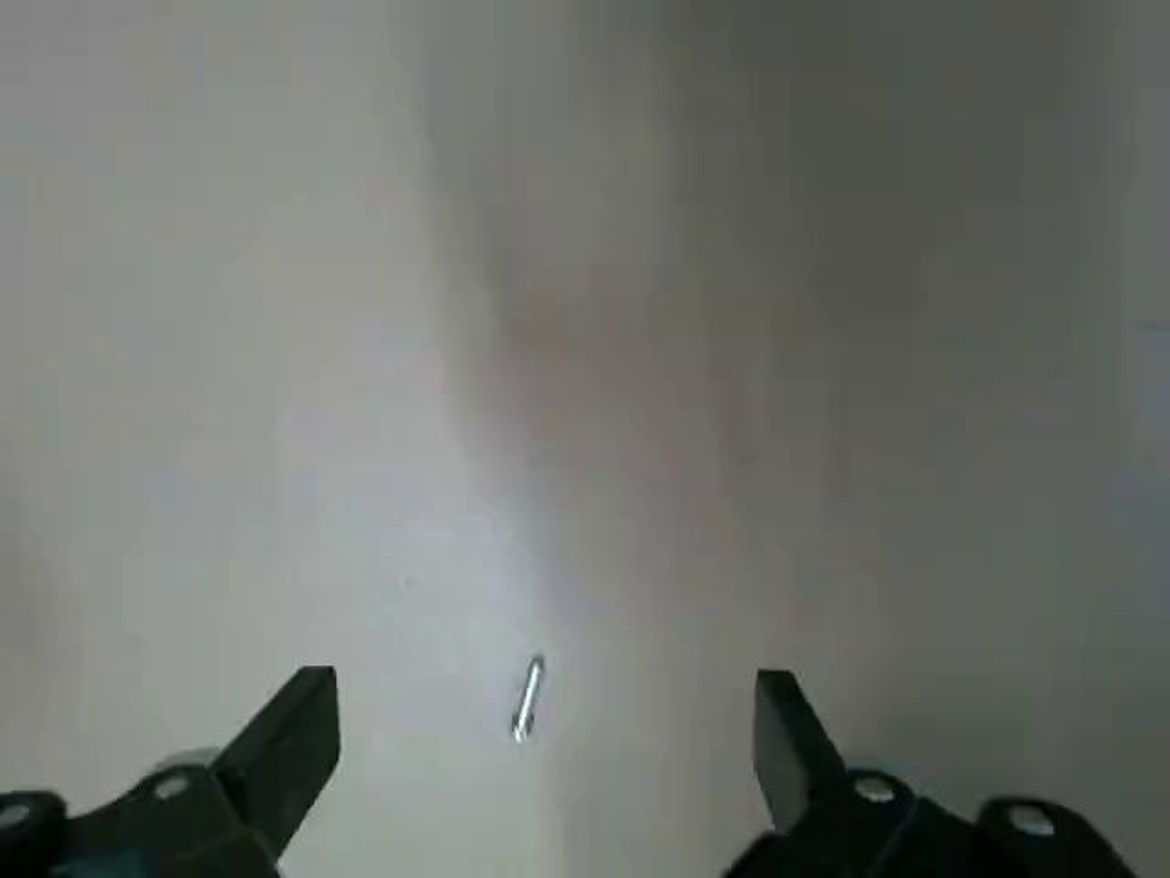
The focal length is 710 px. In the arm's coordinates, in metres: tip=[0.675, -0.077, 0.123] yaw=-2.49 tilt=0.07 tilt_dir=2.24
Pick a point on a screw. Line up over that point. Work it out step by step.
Screw: at (521, 721)
Going straight down, the gripper lands at: (572, 514)
Error right in the picture ≈ -0.023 m
Error up in the picture ≈ -0.092 m
Picture right, in the arm's axes = (cos(yaw), sin(yaw)) = (cos(-2.49), sin(-2.49)) = (-0.795, -0.606)
Picture up, in the arm's axes = (-sin(yaw), cos(yaw)) = (0.606, -0.795)
Move = error right × picture right + error up × picture up = -0.023 × (-0.795, -0.606) + (-0.092) × (0.606, -0.795) = (-0.037, 0.087) m
Goal = tip + move = (0.675, -0.077) + (-0.037, 0.087) = (0.638, 0.010) m
Distance to move = √((-0.037)² + 0.087²) = 0.095 m
Lined up before moving (within 0.02 m)? 0.095 ≥ 0.02, so no
